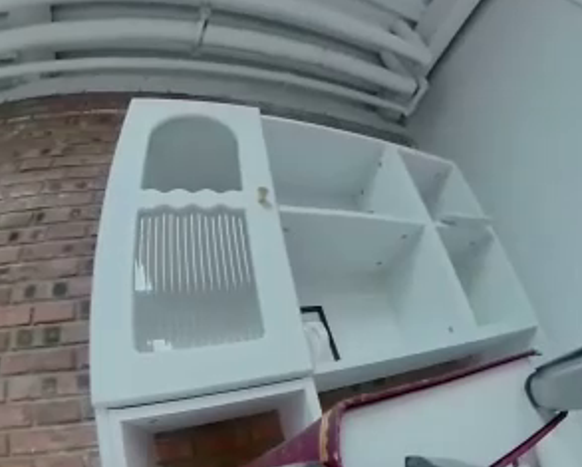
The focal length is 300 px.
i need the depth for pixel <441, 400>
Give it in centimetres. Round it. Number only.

11

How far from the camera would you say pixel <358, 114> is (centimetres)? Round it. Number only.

160

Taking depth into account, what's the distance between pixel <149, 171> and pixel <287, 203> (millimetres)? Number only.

451

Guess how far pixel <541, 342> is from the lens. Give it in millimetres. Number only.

610

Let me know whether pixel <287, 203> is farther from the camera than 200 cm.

no

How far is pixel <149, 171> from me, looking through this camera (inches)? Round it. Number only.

22

